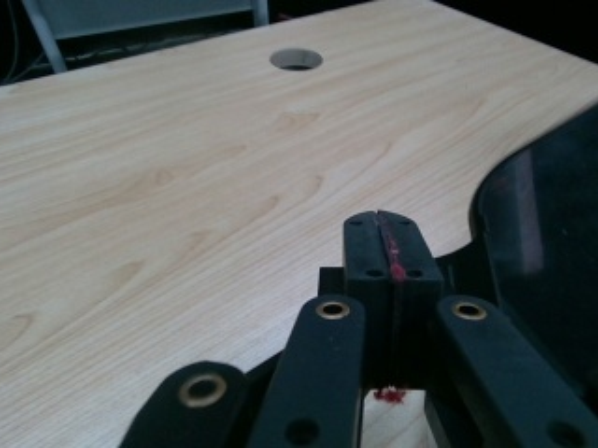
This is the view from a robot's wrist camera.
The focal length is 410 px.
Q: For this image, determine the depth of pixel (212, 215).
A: 23.8 centimetres
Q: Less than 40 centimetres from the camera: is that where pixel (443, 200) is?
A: yes
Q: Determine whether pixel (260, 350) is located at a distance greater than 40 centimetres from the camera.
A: no
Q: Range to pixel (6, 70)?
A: 143.4 centimetres
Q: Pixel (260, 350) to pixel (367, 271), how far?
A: 11.3 centimetres
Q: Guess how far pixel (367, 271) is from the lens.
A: 8.1 centimetres
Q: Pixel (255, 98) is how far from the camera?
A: 33.1 centimetres
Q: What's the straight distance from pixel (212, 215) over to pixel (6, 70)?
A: 158.9 centimetres
